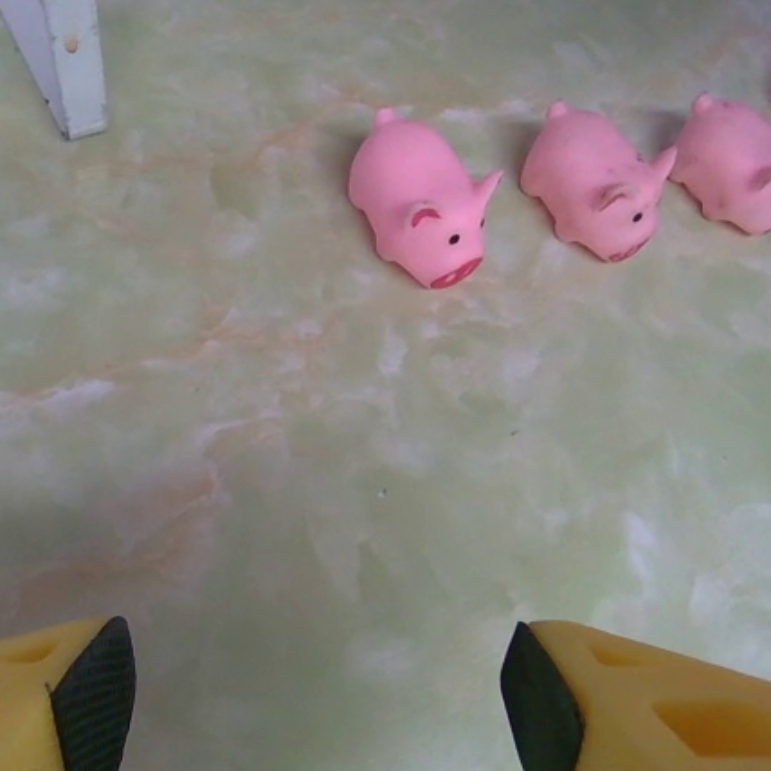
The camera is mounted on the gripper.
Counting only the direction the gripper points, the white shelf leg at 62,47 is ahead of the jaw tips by 4 inches.
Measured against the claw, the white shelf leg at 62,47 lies left.
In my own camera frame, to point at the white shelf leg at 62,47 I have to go up.
